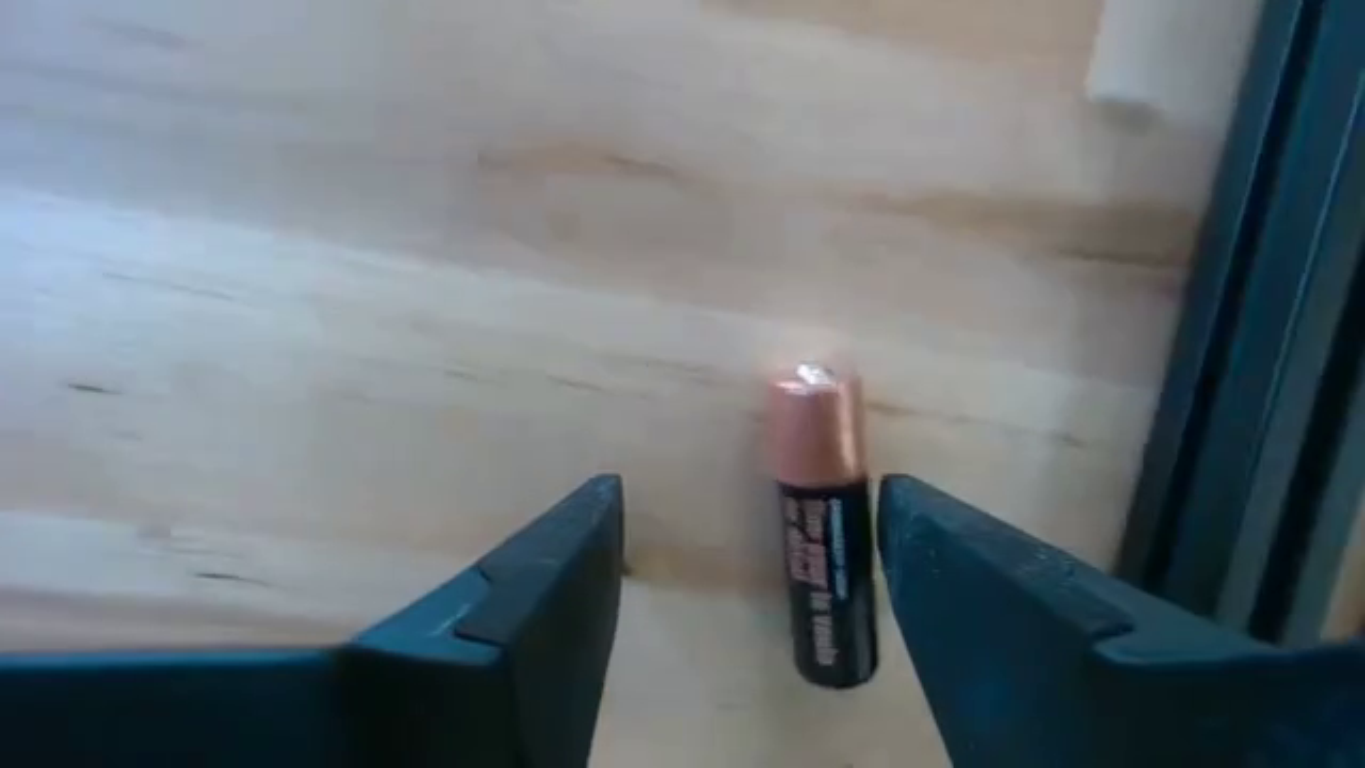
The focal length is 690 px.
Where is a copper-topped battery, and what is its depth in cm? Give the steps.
Position in the image: (820, 523)
Endpoints: (810, 364), (834, 688)
Apparent span = sqrt((834 - 810)^2 + (688 - 364)^2) = 325 px
Physical span ≈ 5.4 cm
Depth = focal length * physical span / apparent span = 690 * 5.4 / 325 = 11.5 cm
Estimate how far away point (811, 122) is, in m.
0.11
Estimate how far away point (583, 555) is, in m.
0.08
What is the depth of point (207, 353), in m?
0.10
